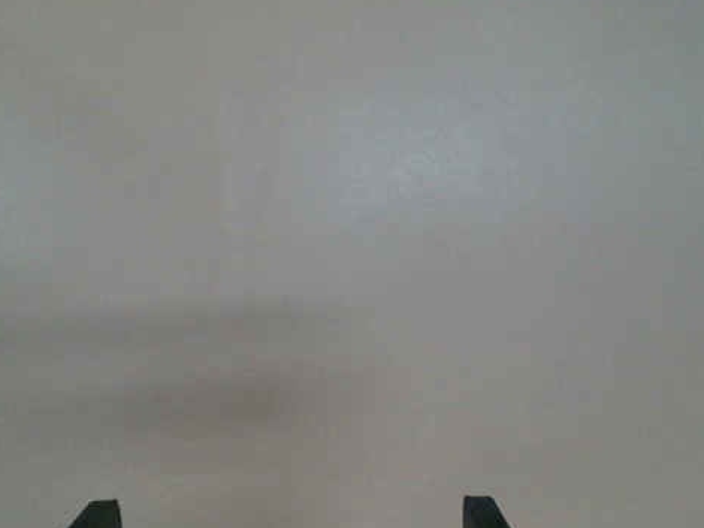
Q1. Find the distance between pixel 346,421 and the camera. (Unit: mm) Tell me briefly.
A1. The camera is separated from pixel 346,421 by 680 millimetres.

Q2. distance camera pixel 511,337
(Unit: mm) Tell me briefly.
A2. Pixel 511,337 lies at roughly 678 millimetres from the camera.

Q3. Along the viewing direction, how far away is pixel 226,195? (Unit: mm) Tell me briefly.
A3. Pixel 226,195 appears at a camera distance of 655 millimetres.

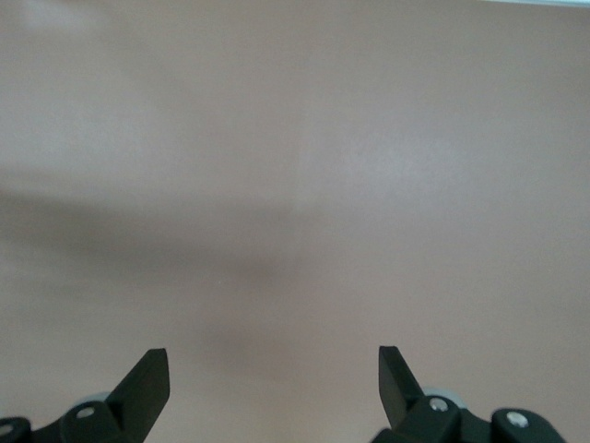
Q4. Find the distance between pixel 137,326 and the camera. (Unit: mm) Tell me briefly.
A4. The camera is separated from pixel 137,326 by 667 millimetres.

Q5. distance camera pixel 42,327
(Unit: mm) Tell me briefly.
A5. Pixel 42,327 lies at roughly 692 millimetres from the camera.

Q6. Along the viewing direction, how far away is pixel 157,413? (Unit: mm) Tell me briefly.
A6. Pixel 157,413 appears at a camera distance of 134 millimetres.

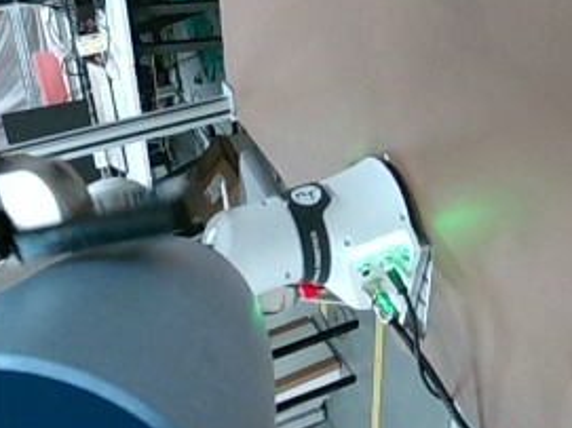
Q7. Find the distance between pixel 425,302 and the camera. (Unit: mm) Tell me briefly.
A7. The camera is separated from pixel 425,302 by 1082 millimetres.

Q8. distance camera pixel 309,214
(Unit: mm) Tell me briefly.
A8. Pixel 309,214 lies at roughly 1020 millimetres from the camera.

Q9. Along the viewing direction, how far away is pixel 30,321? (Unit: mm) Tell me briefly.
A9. Pixel 30,321 appears at a camera distance of 141 millimetres.

